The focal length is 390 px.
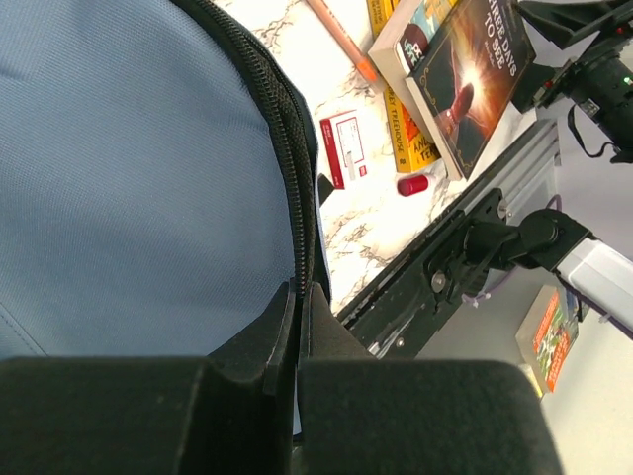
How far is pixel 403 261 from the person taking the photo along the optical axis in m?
0.48

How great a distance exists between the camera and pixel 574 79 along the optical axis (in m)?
0.44

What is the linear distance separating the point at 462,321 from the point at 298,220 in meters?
0.52

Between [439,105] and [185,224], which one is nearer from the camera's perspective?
[185,224]

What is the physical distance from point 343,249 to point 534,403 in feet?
1.24

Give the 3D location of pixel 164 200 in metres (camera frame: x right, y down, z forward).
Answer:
(-0.068, -0.019, 0.171)

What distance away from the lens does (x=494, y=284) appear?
0.63 metres

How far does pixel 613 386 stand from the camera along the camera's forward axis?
86.03 inches

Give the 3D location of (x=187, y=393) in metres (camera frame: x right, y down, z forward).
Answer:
(-0.011, 0.013, 0.033)

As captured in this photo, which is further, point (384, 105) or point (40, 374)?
point (384, 105)

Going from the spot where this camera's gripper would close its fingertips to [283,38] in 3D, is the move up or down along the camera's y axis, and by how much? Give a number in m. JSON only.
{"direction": "up", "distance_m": 0.190}

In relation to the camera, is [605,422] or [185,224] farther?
[605,422]

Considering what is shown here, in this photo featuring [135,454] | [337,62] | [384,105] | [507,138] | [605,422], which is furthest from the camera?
[605,422]

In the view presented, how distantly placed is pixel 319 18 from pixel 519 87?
1.015 ft

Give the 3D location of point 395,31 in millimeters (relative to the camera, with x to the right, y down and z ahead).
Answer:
(68, -191, 348)

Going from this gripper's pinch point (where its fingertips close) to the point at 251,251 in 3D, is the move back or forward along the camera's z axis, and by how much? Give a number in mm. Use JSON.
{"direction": "forward", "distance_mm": 22}

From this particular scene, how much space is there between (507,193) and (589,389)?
224.0 cm

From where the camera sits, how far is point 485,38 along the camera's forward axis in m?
0.41

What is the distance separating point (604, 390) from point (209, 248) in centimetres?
275.0

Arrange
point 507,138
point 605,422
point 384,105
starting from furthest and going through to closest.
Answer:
point 605,422, point 507,138, point 384,105

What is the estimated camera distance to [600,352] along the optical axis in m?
2.36

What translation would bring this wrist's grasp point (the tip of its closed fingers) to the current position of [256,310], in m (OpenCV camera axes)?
(-0.022, 0.012, 0.029)

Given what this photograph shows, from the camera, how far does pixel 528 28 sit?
568 millimetres

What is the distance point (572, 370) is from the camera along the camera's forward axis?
2.32 metres

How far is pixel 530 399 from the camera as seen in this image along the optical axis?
0.03 meters

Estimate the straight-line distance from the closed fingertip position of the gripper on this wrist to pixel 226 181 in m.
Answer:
0.06
